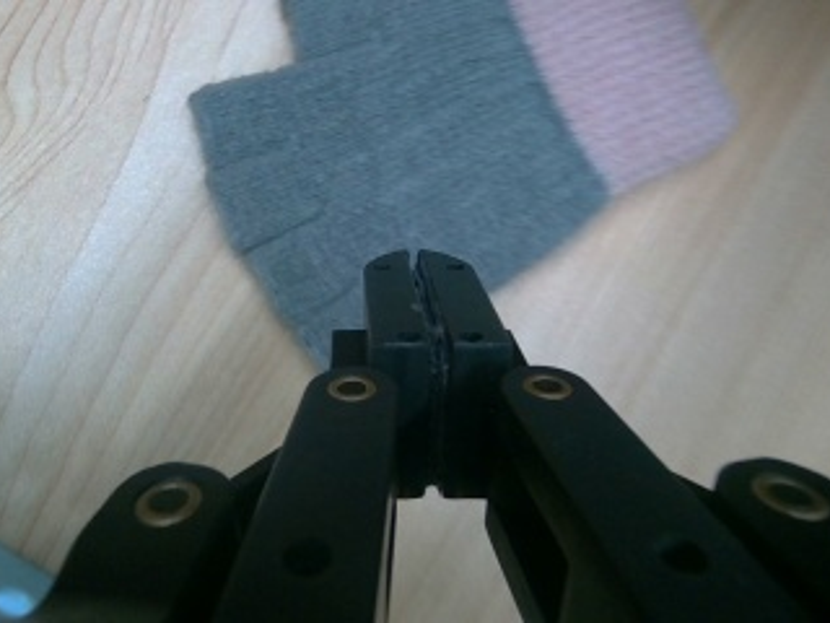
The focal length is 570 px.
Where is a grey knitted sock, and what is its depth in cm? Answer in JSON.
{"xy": [398, 146], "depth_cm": 16.3}
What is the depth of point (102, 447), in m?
0.147
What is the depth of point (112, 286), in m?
0.152
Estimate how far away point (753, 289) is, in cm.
17.8
